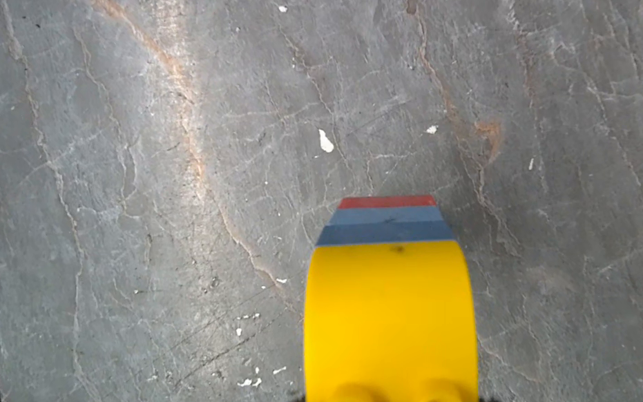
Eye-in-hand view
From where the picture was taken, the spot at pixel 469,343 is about 8.6 centimeters away.
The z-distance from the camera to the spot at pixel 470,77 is 21.8 centimeters.
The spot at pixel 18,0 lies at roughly 24.9 centimeters from the camera.
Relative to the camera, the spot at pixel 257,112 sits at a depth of 23.9 centimeters.
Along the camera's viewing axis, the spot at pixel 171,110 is 24.6 centimeters out.
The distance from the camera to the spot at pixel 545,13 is 20.7 centimeters.
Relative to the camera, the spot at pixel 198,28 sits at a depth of 23.7 centimeters.
